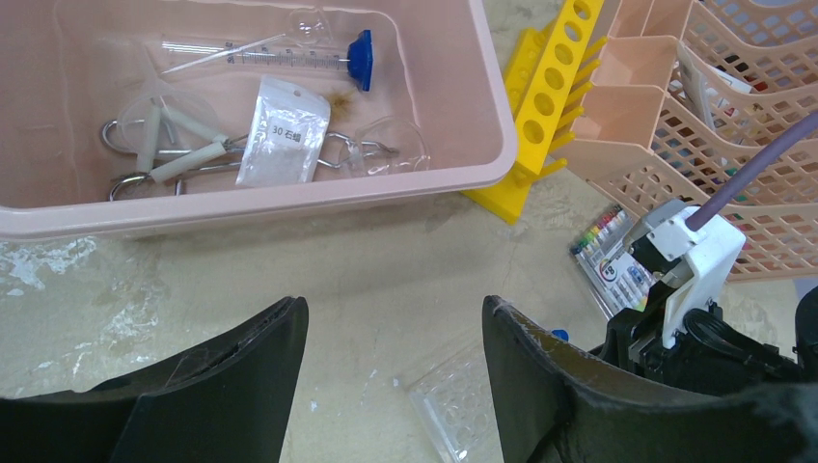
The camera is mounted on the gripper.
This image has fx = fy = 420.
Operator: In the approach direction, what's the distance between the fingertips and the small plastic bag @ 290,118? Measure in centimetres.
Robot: around 21.4 cm
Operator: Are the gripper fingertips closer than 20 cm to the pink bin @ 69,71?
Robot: no
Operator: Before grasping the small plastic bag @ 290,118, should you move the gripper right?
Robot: no
